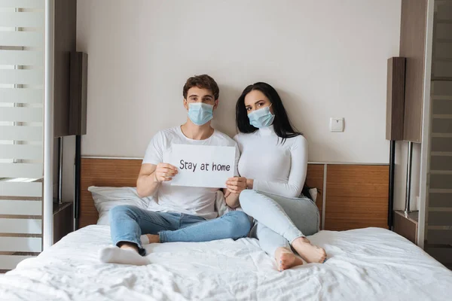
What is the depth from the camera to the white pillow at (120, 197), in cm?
251.0
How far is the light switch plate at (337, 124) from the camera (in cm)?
261.9
